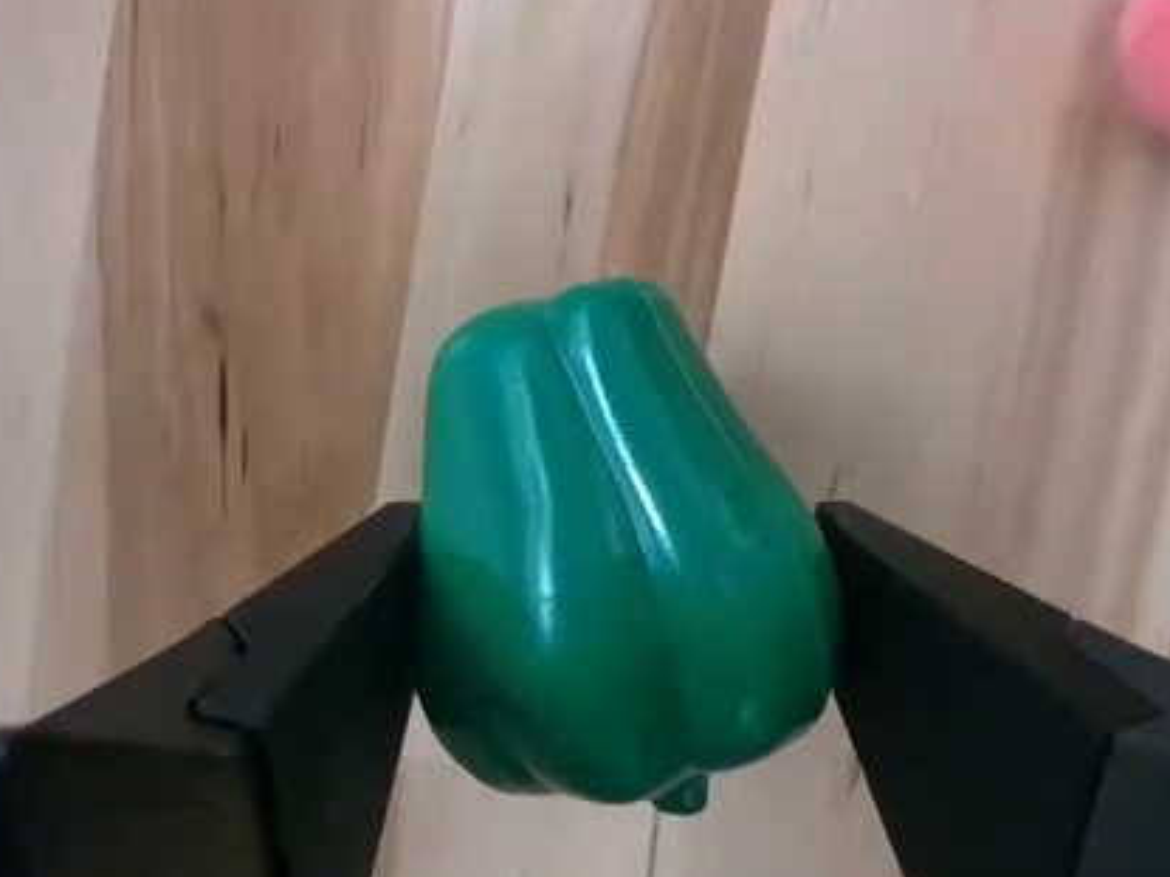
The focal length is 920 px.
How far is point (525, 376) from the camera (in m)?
0.095
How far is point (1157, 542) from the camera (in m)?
0.151
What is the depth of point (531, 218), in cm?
13.1
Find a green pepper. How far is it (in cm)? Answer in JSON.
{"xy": [630, 585], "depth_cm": 8.6}
